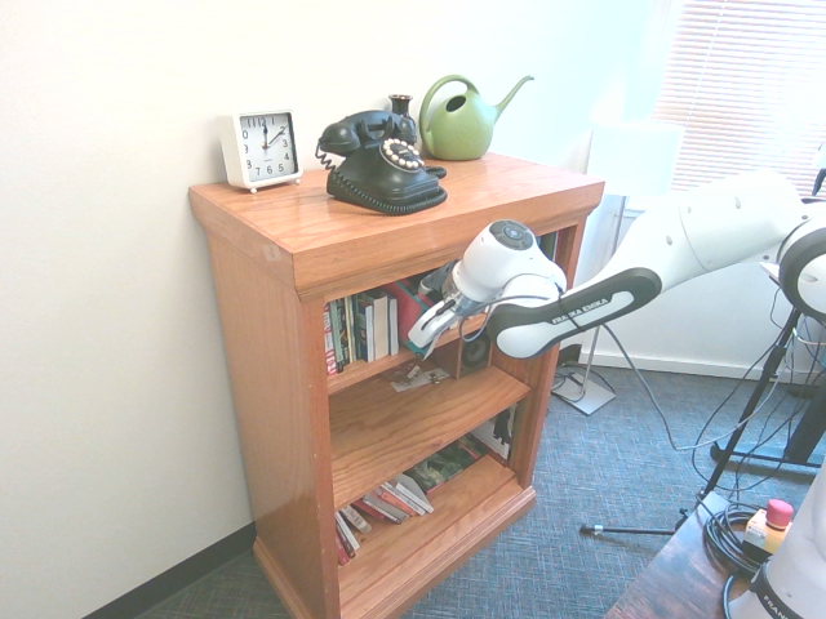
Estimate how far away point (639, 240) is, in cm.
67.6
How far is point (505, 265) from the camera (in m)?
0.797
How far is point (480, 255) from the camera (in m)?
0.809
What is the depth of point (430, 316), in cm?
88.3
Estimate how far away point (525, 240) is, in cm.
79.2
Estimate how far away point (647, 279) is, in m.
0.663
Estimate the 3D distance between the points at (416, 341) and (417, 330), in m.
0.023
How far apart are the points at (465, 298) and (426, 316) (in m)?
0.072
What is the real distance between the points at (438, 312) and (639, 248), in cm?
32.8
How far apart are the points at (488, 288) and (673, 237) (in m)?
0.284
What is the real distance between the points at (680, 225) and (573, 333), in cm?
19.7
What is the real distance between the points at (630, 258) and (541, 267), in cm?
15.9
